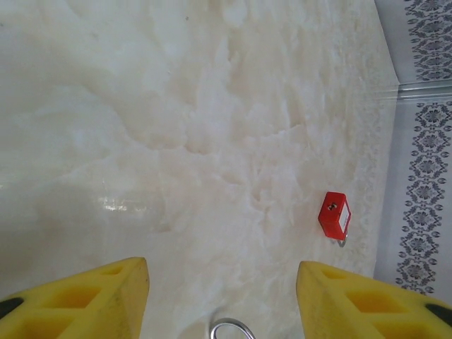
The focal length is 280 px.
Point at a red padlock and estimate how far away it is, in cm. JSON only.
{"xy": [335, 215], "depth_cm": 30.5}
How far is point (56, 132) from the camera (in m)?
0.100
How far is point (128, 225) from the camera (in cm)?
12.6
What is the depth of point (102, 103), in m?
0.112
